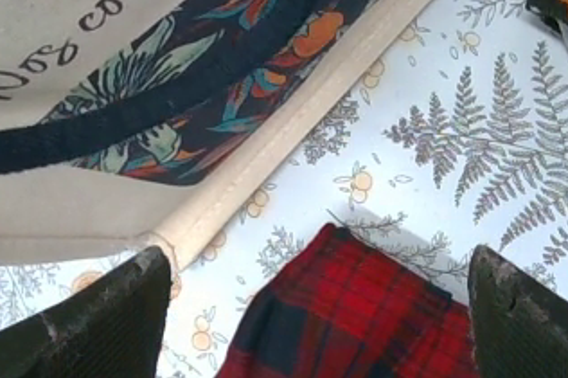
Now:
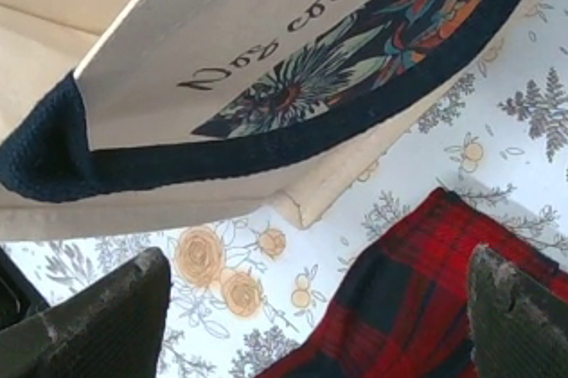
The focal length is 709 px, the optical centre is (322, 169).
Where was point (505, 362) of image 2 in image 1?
on the gripper
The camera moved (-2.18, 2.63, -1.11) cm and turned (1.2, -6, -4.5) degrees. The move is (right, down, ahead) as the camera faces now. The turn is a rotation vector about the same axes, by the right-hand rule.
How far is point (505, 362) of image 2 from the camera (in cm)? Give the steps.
In image 1: it moves with the camera, so can't triangulate
Depth ~ 11.6 cm
